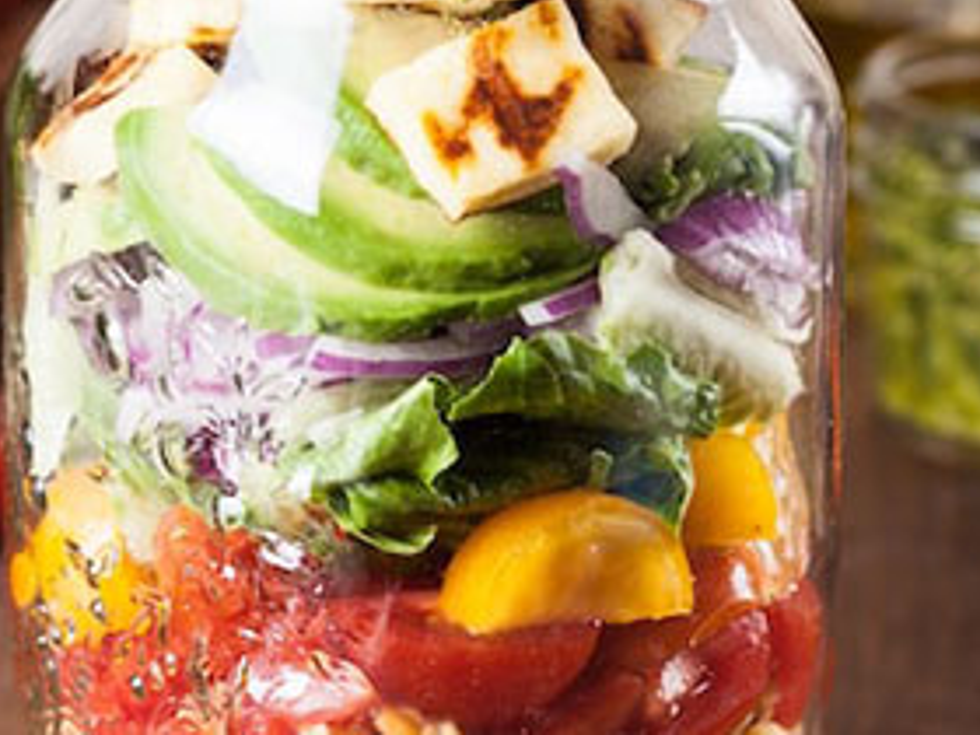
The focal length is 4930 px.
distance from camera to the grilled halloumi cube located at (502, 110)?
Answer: 557 millimetres
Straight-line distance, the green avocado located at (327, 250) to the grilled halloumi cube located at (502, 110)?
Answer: 26 millimetres
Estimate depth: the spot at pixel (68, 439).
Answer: 596 millimetres
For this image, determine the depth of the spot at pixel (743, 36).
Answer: 606 millimetres
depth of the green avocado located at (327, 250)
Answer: 564 millimetres
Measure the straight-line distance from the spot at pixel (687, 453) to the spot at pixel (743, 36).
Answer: 58 millimetres
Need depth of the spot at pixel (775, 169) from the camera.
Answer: 594 millimetres
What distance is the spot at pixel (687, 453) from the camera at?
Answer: 575 millimetres
